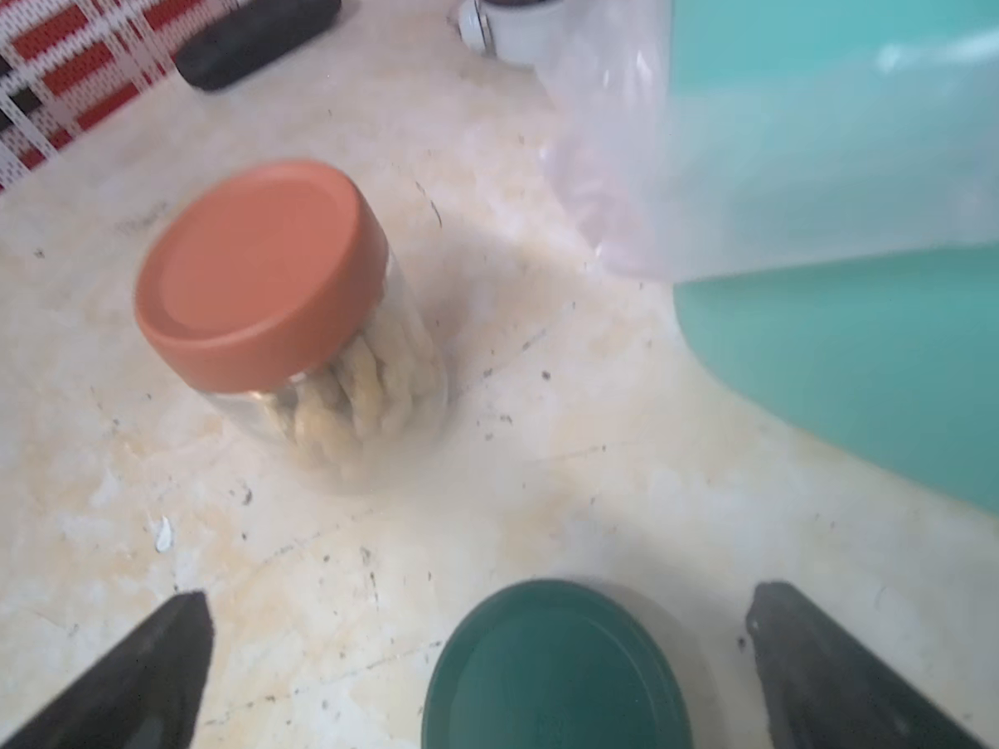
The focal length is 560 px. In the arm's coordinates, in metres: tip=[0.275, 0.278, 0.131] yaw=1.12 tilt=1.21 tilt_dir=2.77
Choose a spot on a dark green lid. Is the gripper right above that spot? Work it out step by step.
Dark green lid: at (556, 702)
Going straight down, the gripper lands at: (548, 738)
Error right in the picture ≈ 0.004 m
Error up in the picture ≈ 0.008 m
Picture right, in the arm's axes = (cos(yaw), sin(yaw)) = (cos(1.12), sin(1.12)) = (0.436, 0.900)
Picture up, in the arm's axes = (-sin(yaw), cos(yaw)) = (-0.900, 0.436)
Move = error right × picture right + error up × picture up = 0.004 × (0.436, 0.900) + 0.008 × (-0.900, 0.436) = (-0.005, 0.007) m
Target = tip + move = (0.275, 0.278) + (-0.005, 0.007) = (0.270, 0.285) m
Length of the move = √((-0.005)² + 0.007²) = 0.009 m
Lined up (within 0.02 m)? 0.009 < 0.02, so yes
